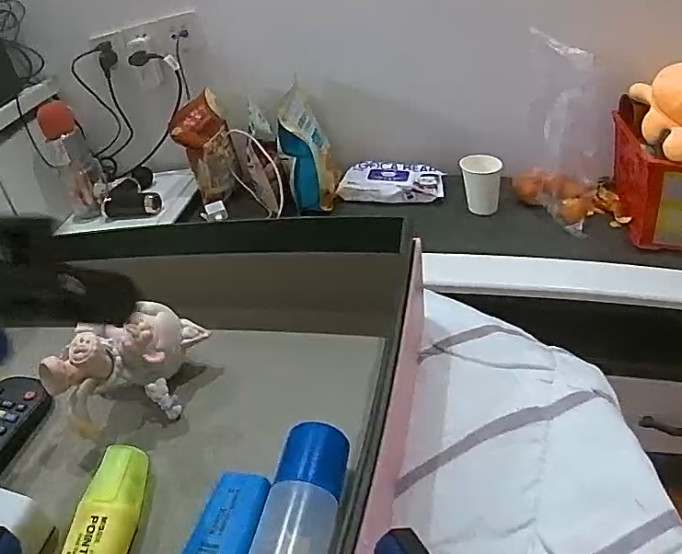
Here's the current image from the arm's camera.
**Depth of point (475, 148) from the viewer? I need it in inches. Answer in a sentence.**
Point (475, 148) sits about 41.5in away.

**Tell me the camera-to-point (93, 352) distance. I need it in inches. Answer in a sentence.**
Point (93, 352) sits about 8.4in away.

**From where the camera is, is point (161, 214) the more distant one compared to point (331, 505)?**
yes

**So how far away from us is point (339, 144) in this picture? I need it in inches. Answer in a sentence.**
The camera is 43.7in from point (339, 144).

